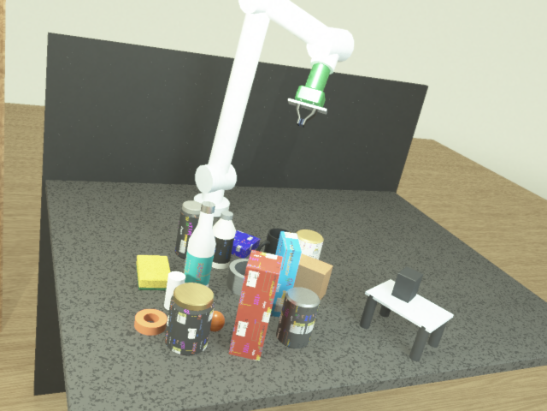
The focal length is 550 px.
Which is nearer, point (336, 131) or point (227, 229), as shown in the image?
point (227, 229)

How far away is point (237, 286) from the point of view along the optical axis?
131.0 centimetres

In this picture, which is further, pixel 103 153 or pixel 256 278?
pixel 103 153

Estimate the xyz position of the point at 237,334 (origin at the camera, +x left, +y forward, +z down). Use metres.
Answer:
(0.071, 1.089, 0.253)

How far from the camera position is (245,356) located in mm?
1107

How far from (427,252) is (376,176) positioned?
50.3cm

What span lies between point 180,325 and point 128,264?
35.6 centimetres

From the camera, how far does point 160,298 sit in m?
1.240

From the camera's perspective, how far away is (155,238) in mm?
1492

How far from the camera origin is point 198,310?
104.0cm

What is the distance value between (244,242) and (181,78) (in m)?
0.578

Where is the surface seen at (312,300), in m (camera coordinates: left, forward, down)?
(-0.080, 1.146, 0.197)

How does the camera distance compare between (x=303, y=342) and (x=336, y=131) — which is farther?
(x=336, y=131)

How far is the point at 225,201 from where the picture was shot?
1726 mm

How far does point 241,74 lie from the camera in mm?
1512

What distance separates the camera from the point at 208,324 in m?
1.075

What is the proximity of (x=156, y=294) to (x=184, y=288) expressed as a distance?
20.1 cm
